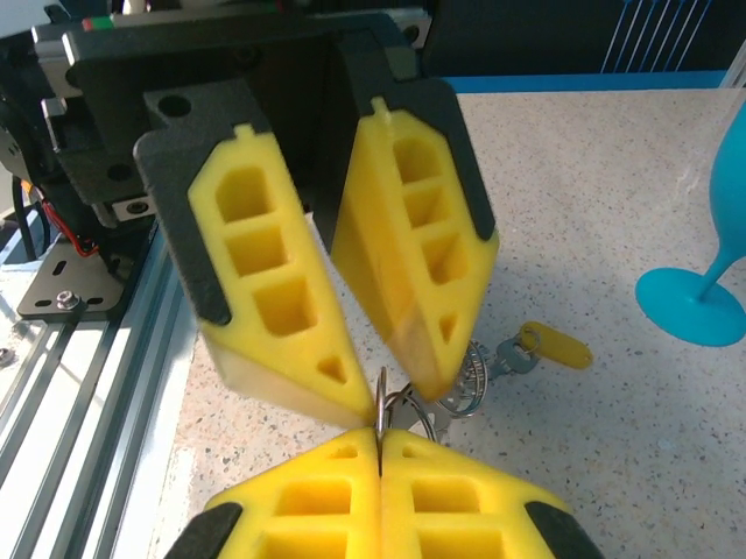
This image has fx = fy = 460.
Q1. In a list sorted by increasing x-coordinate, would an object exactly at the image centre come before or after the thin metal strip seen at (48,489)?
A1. after

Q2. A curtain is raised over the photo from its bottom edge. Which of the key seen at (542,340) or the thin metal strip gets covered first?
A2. the thin metal strip

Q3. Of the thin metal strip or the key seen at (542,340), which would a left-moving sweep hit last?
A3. the thin metal strip

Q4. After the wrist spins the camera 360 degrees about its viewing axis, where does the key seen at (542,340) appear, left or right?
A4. right

